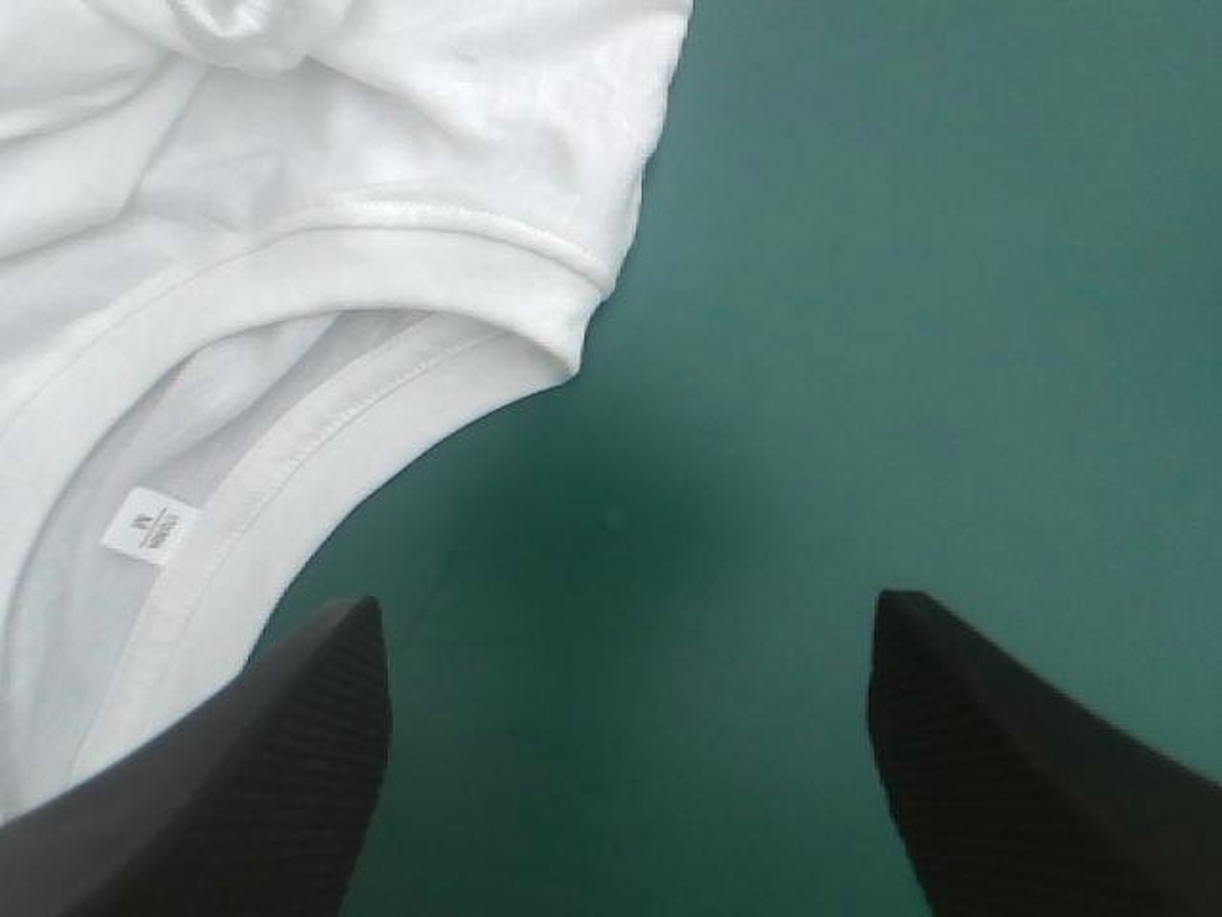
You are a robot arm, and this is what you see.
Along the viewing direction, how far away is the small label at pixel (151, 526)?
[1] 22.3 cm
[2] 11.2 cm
1
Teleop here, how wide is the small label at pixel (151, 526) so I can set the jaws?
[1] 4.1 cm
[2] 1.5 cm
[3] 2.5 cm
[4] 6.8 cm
2
